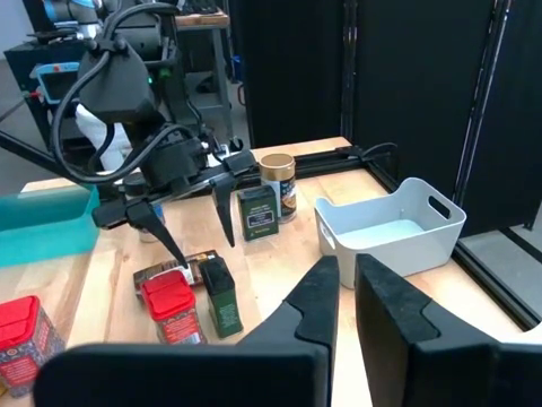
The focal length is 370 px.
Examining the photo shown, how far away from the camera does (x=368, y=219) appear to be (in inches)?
23.74

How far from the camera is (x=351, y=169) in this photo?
0.794m

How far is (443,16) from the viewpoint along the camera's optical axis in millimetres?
1238

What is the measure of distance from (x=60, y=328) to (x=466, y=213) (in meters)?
1.758

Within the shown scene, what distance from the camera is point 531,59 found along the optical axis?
1.342 meters

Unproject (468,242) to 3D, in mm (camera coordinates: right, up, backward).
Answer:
(1037, -205, -1815)

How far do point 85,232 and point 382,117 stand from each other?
3.814 ft

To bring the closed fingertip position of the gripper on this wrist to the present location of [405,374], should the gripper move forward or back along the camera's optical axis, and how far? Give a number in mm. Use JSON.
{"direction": "back", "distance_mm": 47}

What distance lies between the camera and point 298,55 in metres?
1.402

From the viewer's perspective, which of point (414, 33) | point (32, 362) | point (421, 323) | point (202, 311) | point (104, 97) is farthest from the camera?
point (414, 33)

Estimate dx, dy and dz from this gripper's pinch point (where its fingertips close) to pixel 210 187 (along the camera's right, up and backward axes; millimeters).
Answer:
(-91, 38, -329)

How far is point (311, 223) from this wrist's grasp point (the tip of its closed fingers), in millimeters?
535

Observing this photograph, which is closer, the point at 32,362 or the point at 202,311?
the point at 32,362

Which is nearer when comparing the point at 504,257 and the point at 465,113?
the point at 465,113

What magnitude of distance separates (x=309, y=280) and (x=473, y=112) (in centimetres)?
165.2

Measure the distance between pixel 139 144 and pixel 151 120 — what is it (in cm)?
3.0

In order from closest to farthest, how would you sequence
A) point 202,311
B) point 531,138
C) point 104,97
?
point 104,97, point 202,311, point 531,138

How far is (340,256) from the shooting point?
1.564ft

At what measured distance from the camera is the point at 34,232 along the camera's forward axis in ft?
1.925

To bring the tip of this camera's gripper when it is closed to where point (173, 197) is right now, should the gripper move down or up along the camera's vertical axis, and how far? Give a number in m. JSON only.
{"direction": "up", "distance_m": 0.026}

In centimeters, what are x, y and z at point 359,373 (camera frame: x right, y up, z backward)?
(9.8, -18.8, -39.3)

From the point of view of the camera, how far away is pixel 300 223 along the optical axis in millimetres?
642

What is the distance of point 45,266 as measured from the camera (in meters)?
0.602

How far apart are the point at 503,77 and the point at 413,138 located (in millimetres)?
419

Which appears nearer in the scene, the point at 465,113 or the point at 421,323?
the point at 421,323

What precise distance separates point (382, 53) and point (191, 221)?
1011 millimetres

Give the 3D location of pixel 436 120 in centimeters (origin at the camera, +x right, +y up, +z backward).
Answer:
(68.6, 34.4, -144.7)
